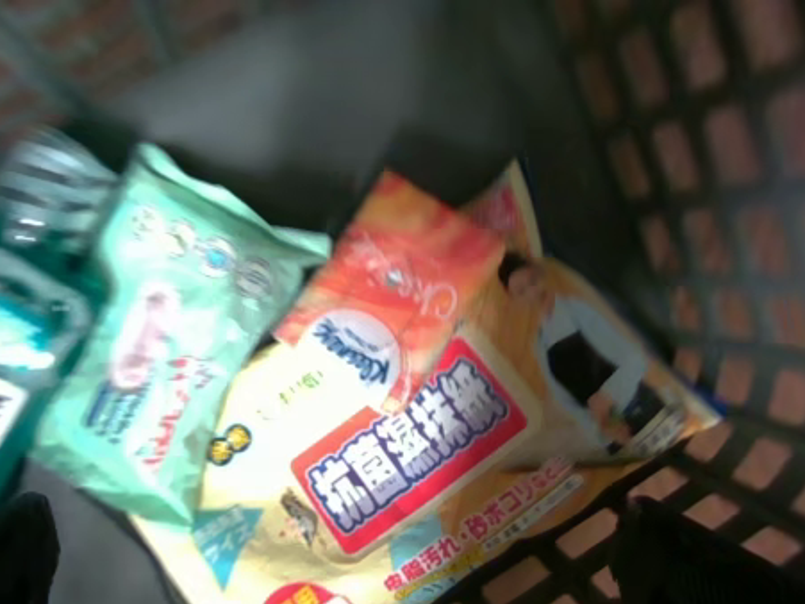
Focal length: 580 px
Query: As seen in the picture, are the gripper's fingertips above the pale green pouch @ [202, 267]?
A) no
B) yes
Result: A
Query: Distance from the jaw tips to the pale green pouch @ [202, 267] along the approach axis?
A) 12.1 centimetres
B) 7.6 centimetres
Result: A
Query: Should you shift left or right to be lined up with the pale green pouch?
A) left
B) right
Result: A
